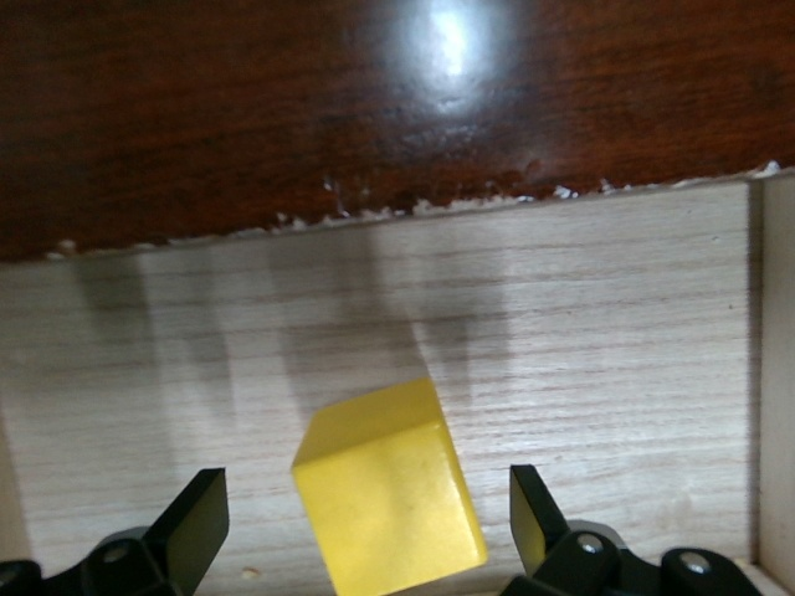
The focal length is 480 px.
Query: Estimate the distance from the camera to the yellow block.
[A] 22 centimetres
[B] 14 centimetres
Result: [B]
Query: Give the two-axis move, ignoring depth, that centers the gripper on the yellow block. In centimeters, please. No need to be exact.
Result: 0 centimetres to the right, 1 centimetre up.
